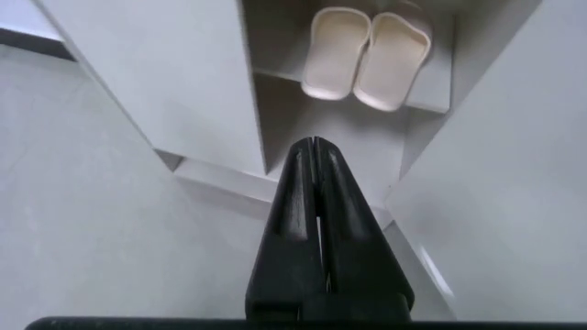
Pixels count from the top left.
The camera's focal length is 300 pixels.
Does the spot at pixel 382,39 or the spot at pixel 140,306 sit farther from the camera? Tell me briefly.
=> Probably the spot at pixel 140,306.
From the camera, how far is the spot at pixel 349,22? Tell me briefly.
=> Roughly 495 mm from the viewpoint.
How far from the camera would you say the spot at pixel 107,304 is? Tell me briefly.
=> Around 694 mm.
